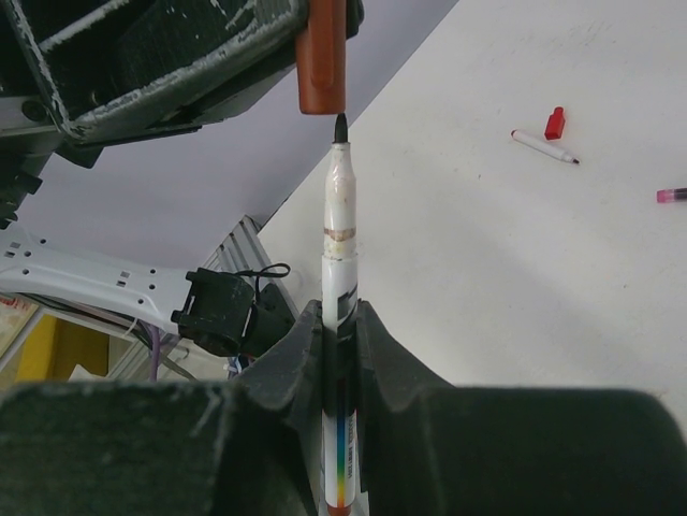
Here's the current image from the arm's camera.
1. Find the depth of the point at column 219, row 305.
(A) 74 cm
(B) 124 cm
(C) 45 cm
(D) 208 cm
C
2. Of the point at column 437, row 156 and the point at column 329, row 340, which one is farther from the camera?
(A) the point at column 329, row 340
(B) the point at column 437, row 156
B
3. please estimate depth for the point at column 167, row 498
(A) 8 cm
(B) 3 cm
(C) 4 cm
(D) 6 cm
B
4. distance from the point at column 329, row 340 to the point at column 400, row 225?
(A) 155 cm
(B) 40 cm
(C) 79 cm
B
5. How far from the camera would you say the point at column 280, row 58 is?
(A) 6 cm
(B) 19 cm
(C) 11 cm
C
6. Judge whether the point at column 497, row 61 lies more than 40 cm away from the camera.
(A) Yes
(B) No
A
